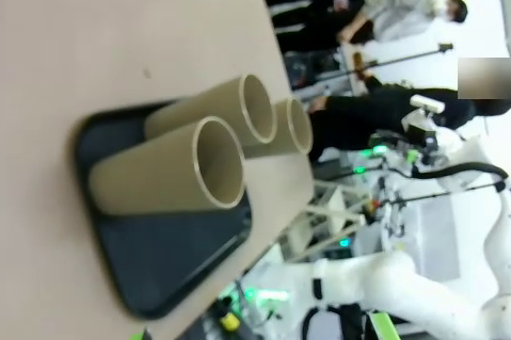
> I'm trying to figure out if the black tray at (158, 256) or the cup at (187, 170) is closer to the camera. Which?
The cup is nearer the lens.
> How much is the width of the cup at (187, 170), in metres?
Around 0.076m across.
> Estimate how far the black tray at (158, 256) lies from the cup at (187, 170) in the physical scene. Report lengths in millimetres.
It comes to 204mm.
